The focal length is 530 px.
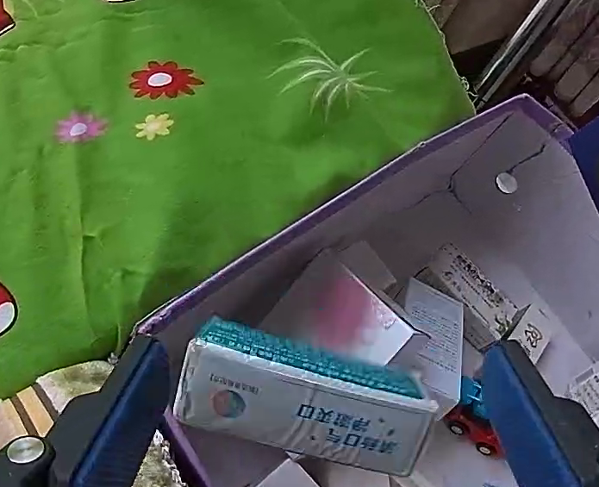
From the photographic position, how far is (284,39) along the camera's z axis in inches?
10.77

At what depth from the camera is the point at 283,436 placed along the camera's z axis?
7.23 inches

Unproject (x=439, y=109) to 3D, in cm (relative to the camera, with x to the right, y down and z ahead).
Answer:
(8.5, -8.0, 30.8)

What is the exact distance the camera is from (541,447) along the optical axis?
0.081 meters

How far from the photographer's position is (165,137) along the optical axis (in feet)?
0.766

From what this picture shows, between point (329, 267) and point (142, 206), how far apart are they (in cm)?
9.8

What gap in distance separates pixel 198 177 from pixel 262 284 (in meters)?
0.057

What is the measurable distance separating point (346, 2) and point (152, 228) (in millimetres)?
199

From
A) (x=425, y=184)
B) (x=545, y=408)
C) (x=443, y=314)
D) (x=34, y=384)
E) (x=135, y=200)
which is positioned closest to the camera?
(x=545, y=408)

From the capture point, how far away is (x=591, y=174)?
0.223 meters

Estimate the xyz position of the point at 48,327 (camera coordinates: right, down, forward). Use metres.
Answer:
(-0.095, 0.033, 0.184)

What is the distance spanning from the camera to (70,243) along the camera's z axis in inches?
7.86

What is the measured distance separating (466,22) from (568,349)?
1026 millimetres

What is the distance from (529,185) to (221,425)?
29.7 cm

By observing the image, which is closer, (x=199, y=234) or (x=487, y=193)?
(x=199, y=234)

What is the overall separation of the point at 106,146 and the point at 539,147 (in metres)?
0.289

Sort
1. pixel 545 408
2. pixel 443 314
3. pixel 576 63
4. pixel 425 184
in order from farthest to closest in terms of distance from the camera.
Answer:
1. pixel 576 63
2. pixel 425 184
3. pixel 443 314
4. pixel 545 408

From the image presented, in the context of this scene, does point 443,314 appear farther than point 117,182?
Yes

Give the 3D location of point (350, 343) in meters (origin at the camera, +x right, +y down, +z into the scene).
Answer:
(0.024, 0.047, 0.247)

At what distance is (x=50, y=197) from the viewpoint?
205 mm

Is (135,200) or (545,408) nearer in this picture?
(545,408)

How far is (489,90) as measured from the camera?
2.660 ft

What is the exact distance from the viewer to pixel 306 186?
0.808ft
